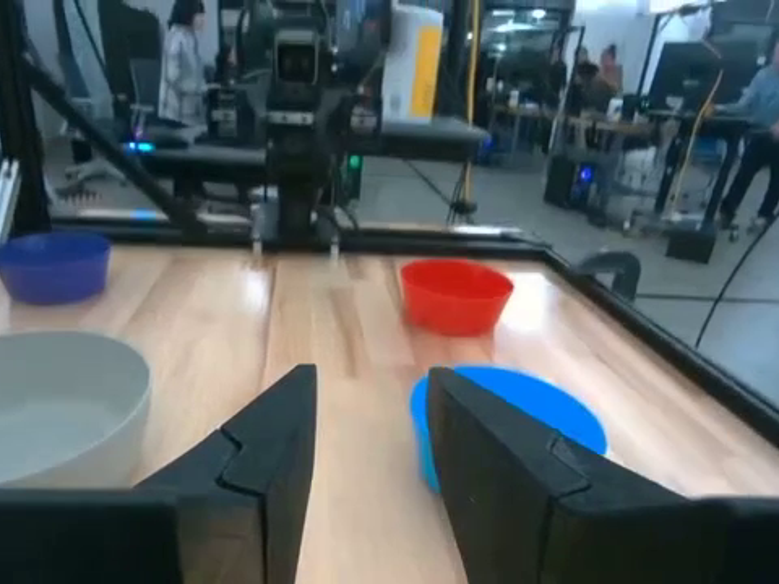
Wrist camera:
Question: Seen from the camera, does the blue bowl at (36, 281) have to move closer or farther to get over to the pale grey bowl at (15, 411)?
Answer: closer

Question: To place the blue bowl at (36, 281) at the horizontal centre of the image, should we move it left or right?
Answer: right

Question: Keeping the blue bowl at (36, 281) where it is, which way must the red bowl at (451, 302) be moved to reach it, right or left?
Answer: left

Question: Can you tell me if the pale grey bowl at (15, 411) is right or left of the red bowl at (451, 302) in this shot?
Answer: left

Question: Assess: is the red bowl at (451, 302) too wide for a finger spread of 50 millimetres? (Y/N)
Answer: Y

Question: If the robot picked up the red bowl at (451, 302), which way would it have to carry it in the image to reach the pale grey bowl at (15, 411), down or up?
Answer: down

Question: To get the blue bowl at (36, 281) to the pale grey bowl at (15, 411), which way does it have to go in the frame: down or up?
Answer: down

